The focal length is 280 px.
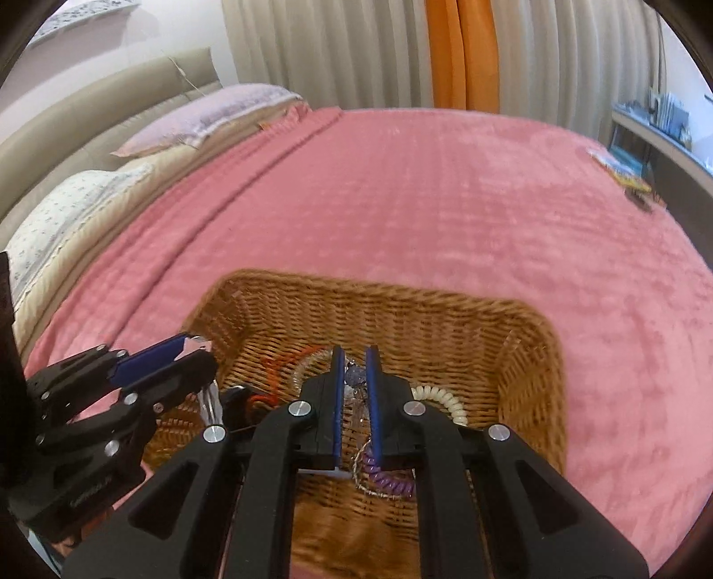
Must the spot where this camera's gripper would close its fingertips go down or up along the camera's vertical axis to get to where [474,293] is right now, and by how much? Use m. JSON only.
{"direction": "up", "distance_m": 0.033}

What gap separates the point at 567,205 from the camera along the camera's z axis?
1.154 feet

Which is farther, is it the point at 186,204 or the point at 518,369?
the point at 186,204

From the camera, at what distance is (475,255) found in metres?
0.293

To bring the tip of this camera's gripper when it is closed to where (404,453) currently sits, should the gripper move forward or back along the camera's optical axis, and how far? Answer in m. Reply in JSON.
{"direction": "back", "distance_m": 0.061}

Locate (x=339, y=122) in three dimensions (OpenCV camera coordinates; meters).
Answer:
(-0.060, -0.608, 0.870)

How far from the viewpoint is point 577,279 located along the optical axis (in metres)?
0.245

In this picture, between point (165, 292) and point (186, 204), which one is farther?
point (186, 204)

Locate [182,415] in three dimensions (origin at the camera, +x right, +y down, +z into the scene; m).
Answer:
(-0.141, 0.103, 0.174)

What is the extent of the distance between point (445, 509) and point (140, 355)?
0.151m

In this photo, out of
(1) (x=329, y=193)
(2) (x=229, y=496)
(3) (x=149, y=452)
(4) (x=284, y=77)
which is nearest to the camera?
(2) (x=229, y=496)

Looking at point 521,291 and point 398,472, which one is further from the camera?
point 521,291

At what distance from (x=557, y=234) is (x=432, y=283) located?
0.712 ft

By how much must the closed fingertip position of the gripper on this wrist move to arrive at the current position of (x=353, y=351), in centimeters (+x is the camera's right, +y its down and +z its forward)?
(-0.3, 1.5, 9.4)

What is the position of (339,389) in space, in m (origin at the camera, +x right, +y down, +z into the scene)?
(-0.006, 0.036, 0.096)

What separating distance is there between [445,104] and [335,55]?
75.9 centimetres

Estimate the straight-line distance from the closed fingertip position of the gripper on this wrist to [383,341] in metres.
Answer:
0.085

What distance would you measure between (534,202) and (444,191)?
0.509 feet

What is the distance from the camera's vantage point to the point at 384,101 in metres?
1.435

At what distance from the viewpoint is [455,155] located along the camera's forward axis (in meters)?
0.522

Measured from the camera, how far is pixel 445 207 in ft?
1.219

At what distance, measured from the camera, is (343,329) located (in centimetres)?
22.1

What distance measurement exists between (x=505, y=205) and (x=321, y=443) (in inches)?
16.23

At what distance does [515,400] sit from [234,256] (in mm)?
369

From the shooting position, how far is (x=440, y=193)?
1.323ft

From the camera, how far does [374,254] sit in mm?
316

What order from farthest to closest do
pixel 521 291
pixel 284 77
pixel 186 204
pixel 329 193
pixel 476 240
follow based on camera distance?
pixel 284 77 → pixel 186 204 → pixel 329 193 → pixel 476 240 → pixel 521 291
